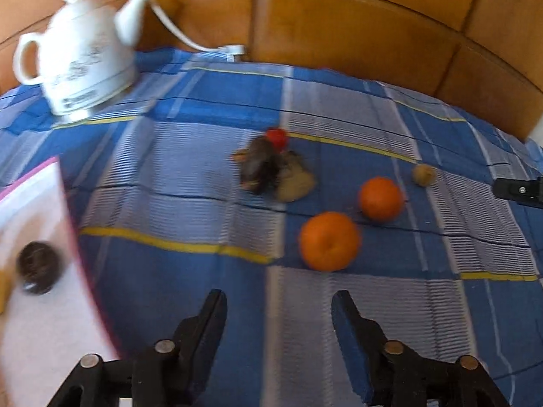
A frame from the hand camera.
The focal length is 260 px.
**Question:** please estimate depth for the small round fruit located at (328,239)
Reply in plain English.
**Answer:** From the viewpoint of this photo, the small round fruit located at (328,239) is 17.1 cm away.

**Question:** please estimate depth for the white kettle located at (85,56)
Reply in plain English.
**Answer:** From the viewpoint of this photo, the white kettle located at (85,56) is 21.0 cm away.

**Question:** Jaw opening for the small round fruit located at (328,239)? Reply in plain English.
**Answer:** The small round fruit located at (328,239) is approximately 4.3 cm in width.

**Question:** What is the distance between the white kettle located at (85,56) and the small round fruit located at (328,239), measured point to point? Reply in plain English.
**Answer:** In the real scene, the white kettle located at (85,56) and the small round fruit located at (328,239) are separated by 35.3 cm, point to point.

